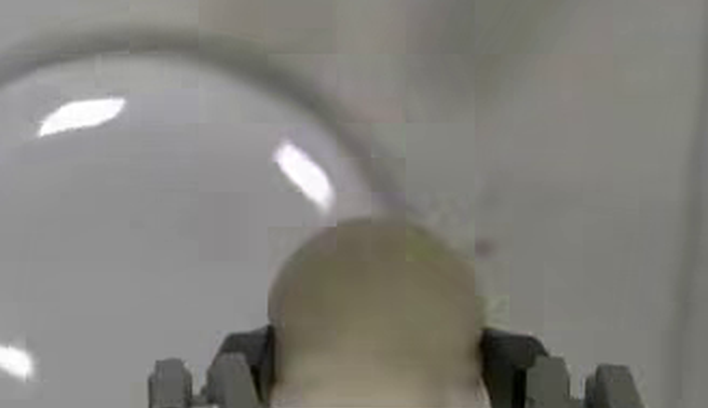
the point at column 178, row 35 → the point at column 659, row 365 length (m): 0.376
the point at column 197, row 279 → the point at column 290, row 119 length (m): 0.107
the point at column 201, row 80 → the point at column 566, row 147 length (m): 0.235
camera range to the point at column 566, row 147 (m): 0.459
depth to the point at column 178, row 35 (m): 0.404
